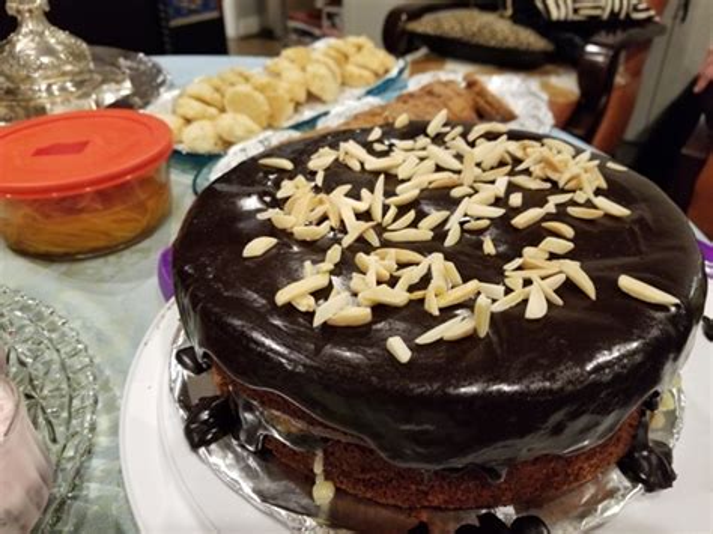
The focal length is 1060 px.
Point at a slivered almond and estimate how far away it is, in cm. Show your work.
Pixel: (646, 291)
Opposite edges: (617, 280), (680, 303)
Span in pixels = √((680 − 617)² + (303 − 280)²) = 67 px
Real span ≈ 2.8 cm
Depth = focal length × real span ÷ span in pixels = 1060 × 2.8 ÷ 67 = 44.3 cm
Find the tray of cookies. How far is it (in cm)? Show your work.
Pixel: (274, 94)
Opposite edges: (169, 124), (403, 60)
Span in pixels = √((403 − 169)² + (124 − 60)²) = 243 px
Real span ≈ 19.1 cm
Depth = focal length × real span ÷ span in pixels = 1060 × 19.1 ÷ 243 = 83.3 cm
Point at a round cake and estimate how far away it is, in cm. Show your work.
Pixel: (439, 309)
Opposite edges: (178, 286), (692, 327)
Span in pixels = √((692 − 178)² + (327 − 286)²) = 516 px
Real span ≈ 21.4 cm
Depth = focal length × real span ÷ span in pixels = 1060 × 21.4 ÷ 516 = 44.0 cm
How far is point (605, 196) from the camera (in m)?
0.517
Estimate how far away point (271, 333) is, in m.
0.425
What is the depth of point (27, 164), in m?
0.610
